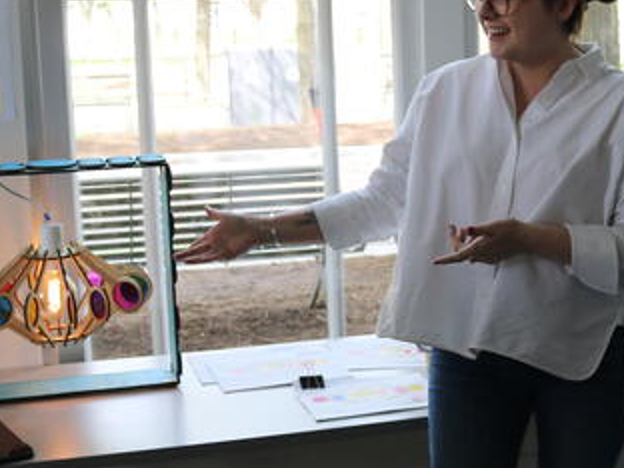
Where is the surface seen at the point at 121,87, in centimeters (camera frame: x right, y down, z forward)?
(-43, -34, 273)

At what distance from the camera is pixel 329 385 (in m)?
2.43

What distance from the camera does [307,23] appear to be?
9.17ft

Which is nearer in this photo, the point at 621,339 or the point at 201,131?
the point at 621,339

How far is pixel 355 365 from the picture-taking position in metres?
2.56

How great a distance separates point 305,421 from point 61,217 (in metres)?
0.78

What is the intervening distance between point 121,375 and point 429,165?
2.77 ft

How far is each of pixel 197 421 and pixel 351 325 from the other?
0.78 metres

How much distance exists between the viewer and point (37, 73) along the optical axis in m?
2.56

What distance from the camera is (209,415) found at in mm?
2285

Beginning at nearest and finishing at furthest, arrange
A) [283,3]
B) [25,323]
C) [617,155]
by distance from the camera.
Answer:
[617,155], [25,323], [283,3]

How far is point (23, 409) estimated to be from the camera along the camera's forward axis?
2.38 metres

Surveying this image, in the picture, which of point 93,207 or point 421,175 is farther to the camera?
point 93,207

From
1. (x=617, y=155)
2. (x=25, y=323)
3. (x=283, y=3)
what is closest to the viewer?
(x=617, y=155)

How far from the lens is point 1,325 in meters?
2.35

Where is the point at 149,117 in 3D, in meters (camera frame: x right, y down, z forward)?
(-0.37, -0.27, 2.74)

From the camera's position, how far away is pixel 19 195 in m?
2.58

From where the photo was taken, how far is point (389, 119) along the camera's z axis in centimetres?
288

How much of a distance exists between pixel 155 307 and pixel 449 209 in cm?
103

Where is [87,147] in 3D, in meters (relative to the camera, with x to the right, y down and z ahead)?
(-0.51, -0.20, 2.73)

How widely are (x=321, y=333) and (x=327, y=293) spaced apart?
0.10 m

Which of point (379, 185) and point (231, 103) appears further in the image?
point (231, 103)

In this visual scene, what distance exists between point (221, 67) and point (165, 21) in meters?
0.16
